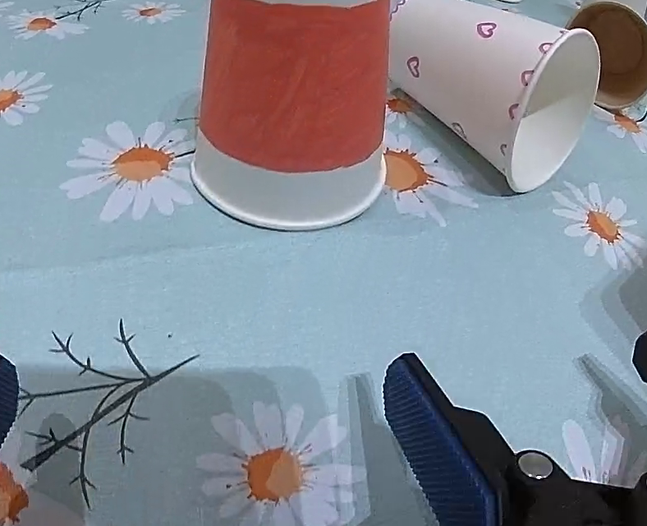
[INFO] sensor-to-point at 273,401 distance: 5.3 inches
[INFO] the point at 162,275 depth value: 6.1 inches
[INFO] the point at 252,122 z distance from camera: 5.9 inches
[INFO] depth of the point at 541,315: 6.7 inches
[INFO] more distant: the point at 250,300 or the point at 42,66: The point at 42,66
